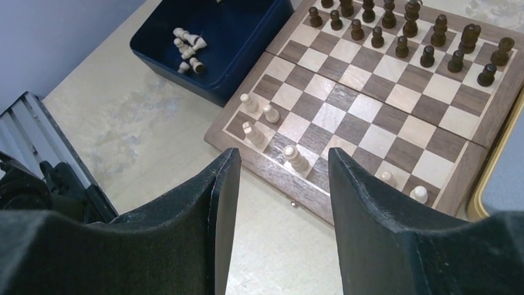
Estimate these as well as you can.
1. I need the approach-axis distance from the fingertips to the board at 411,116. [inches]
5.7
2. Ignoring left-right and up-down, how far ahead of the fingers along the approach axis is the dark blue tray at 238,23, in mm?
360
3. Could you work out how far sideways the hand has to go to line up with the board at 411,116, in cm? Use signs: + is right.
13.6
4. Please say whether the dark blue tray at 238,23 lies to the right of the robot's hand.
No.
